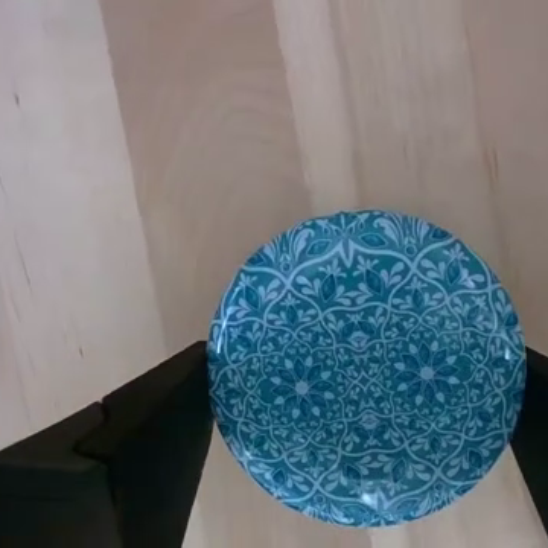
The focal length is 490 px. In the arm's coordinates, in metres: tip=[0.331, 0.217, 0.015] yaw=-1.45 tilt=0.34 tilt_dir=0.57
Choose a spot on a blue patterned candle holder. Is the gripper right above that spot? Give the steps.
Blue patterned candle holder: pixel (369, 347)
Going straight down, the gripper lands at: (355, 365)
Offset right in the picture ≈ 0.004 m
Offset up in the picture ≈ 0.008 m
Picture right, in the arm's axes = (cos(yaw), sin(yaw)) = (cos(-1.45), sin(-1.45)) = (0.121, -0.993)
Picture up, in the arm's axes = (-sin(yaw), cos(yaw)) = (0.993, 0.121)
Move = offset right * picture right + offset up * picture up = 0.004 * (0.121, -0.993) + 0.008 * (0.993, 0.121) = (0.008, -0.003) m
Target = tip + move = (0.331, 0.217) + (0.008, -0.003) = (0.339, 0.214) m
Length of the move = sqrt(0.008^2 + (-0.003)^2) = 0.009 m
Lined up (within 0.02 m)? 0.009 < 0.02, so yes
